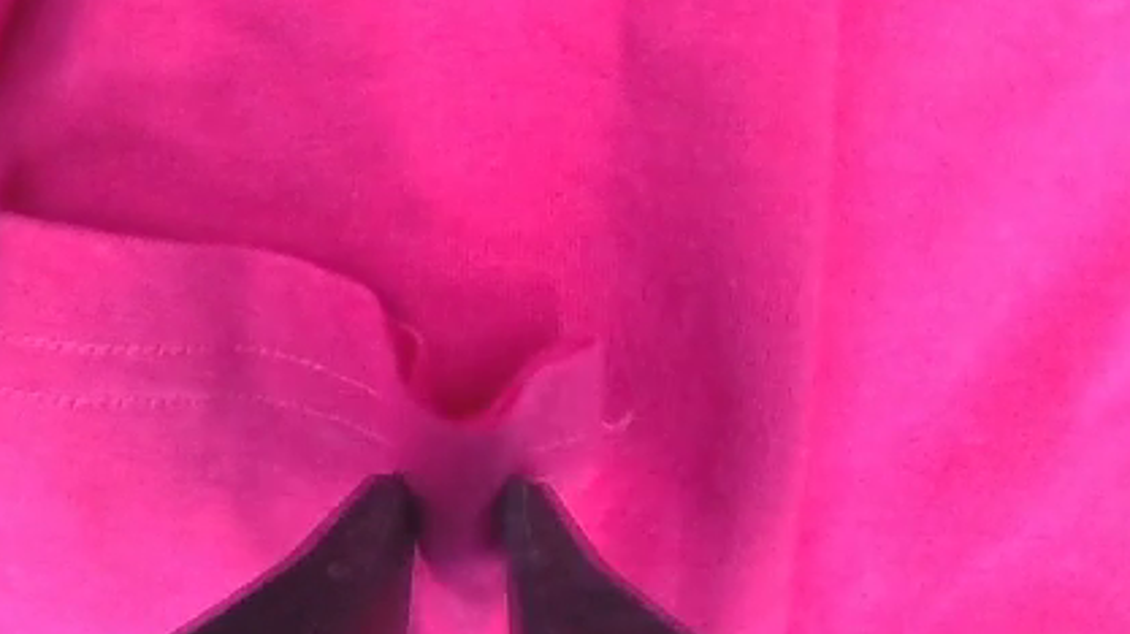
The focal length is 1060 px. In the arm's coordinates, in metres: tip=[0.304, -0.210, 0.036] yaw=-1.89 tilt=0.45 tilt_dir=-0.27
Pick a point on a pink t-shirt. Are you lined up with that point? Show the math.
Pink t-shirt: pixel (789, 136)
Where the gripper would land: (457, 493)
Gap right in the picture ≈ 0.043 m
Gap up in the picture ≈ 0.050 m
Picture right, in the arm's axes = (cos(yaw), sin(yaw)) = (cos(-1.89), sin(-1.89)) = (-0.314, -0.949)
Picture up, in the arm's axes = (-sin(yaw), cos(yaw)) = (0.949, -0.314)
Move = gap right × picture right + gap up × picture up = 0.043 × (-0.314, -0.949) + 0.050 × (0.949, -0.314) = (0.034, -0.057) m
Goal = tip + move = (0.304, -0.210) + (0.034, -0.057) = (0.338, -0.267) m
Distance to move = √(0.034² + (-0.057)²) = 0.066 m
Lined up (within 0.02 m)? 0.066 ≥ 0.02, so no
